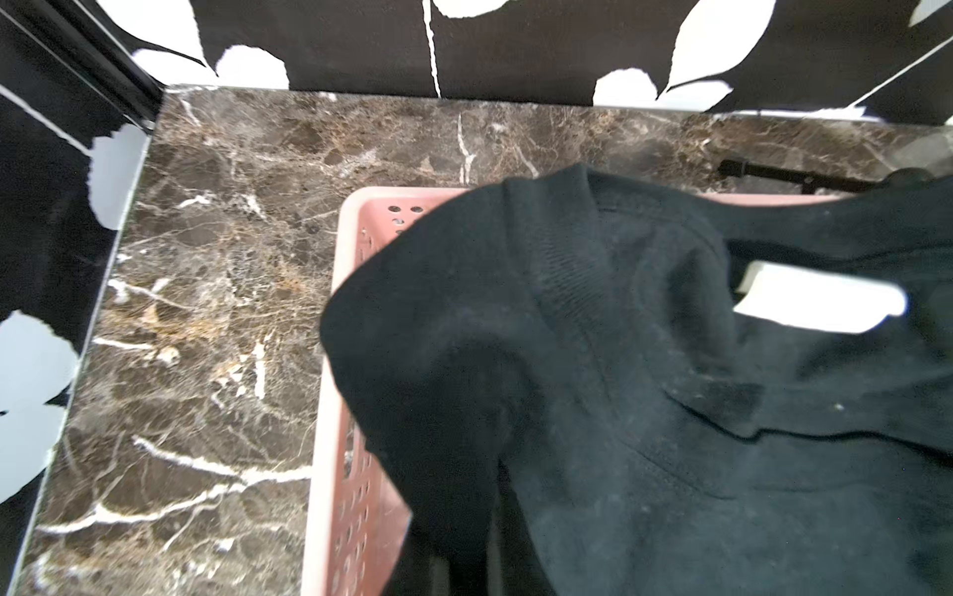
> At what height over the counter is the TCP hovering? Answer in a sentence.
The drop is 16.3 centimetres.
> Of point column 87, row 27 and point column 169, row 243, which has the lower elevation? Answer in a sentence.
It's point column 169, row 243.
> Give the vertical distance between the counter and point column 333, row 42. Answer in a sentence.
Its height is 4.0 centimetres.
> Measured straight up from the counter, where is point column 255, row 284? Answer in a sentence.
It's 0.0 centimetres up.
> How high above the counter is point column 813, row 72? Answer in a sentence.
It's 3.8 centimetres up.
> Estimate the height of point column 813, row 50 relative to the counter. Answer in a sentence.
Its height is 5.7 centimetres.
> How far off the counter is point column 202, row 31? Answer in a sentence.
It's 4.2 centimetres up.
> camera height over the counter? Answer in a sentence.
It's 26.9 centimetres up.
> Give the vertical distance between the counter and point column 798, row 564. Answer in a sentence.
It's 11.3 centimetres up.
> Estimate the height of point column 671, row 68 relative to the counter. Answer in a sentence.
Its height is 3.5 centimetres.
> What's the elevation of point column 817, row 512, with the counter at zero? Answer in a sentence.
Its height is 11.5 centimetres.
